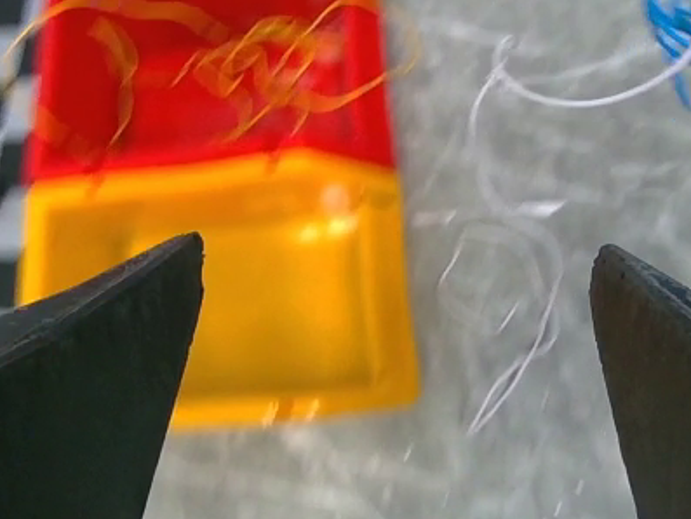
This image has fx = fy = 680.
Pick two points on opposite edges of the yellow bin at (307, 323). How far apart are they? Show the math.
Actual size: about 12.1 cm
Opposite edges: (202, 164), (228, 426)
Apparent size = sqrt((228 - 202)^2 + (426 - 164)^2) = 263 px
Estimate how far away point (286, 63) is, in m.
0.418
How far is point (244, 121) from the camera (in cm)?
41.4
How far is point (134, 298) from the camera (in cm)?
11.4
